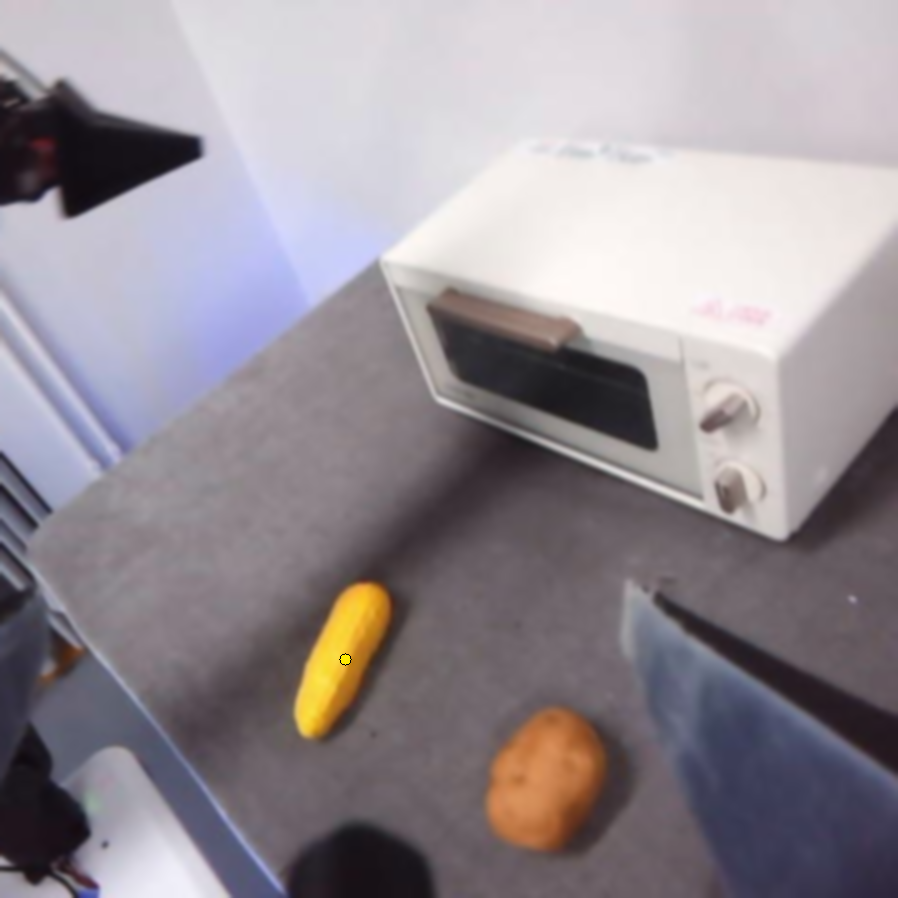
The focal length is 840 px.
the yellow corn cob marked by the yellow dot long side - 0.13 metres
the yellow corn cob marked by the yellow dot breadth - 0.05 metres
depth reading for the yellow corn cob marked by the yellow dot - 0.65 metres
